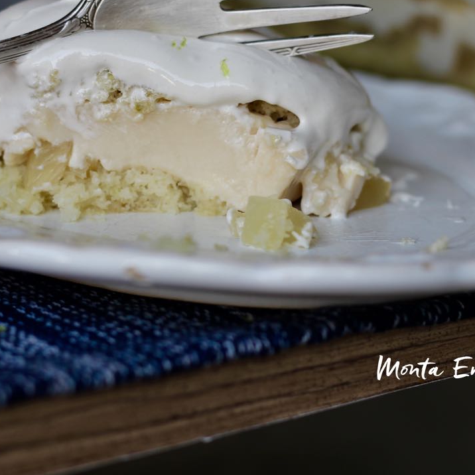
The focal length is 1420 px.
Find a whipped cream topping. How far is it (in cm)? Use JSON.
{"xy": [156, 70], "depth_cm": 31.1}
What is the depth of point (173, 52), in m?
0.313
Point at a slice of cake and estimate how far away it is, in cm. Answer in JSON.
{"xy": [156, 125], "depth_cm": 32.1}
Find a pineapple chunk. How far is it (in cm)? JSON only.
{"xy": [271, 225], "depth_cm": 29.3}
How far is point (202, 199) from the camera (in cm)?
32.4
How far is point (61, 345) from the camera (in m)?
0.263
